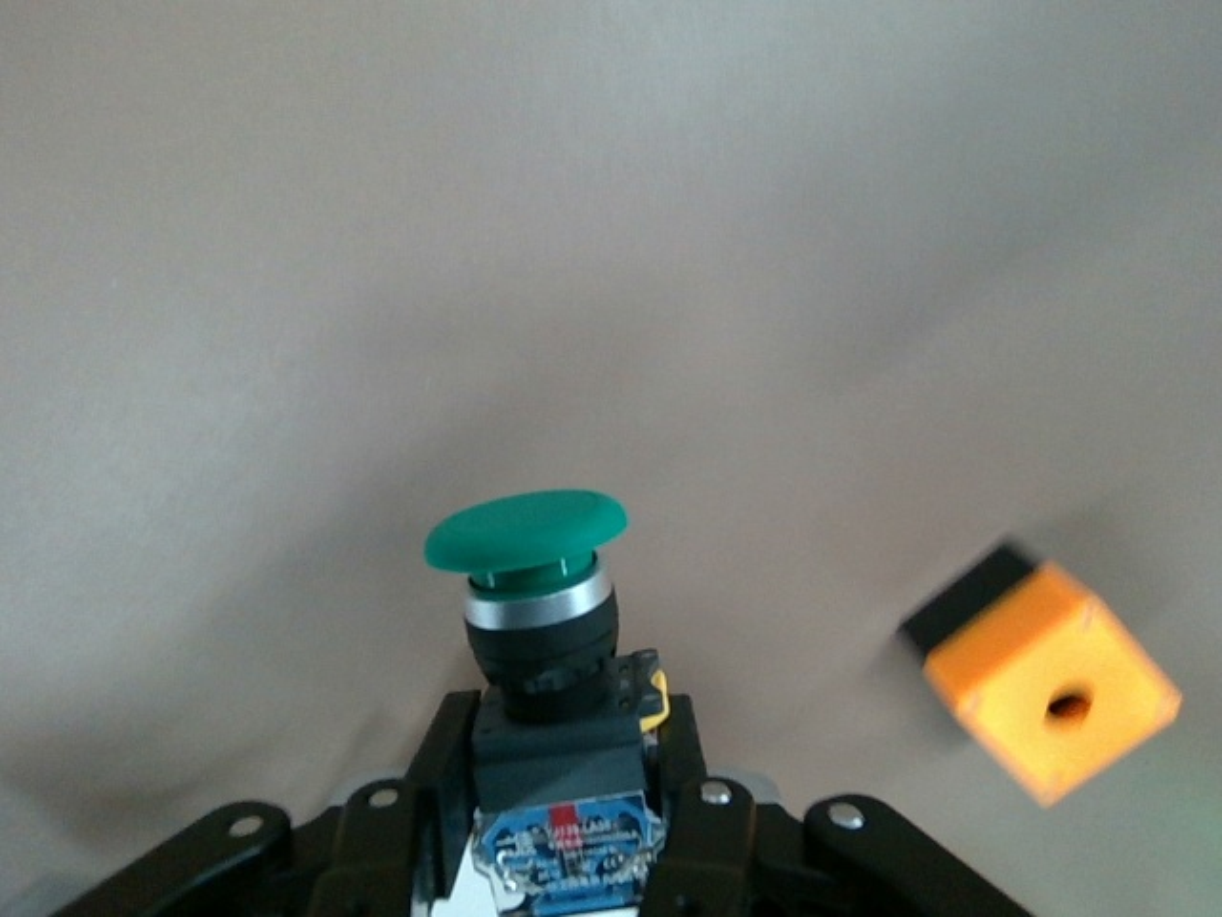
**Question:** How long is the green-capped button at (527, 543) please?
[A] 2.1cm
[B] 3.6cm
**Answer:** B

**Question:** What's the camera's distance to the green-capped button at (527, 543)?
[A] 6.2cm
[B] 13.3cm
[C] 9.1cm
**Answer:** B

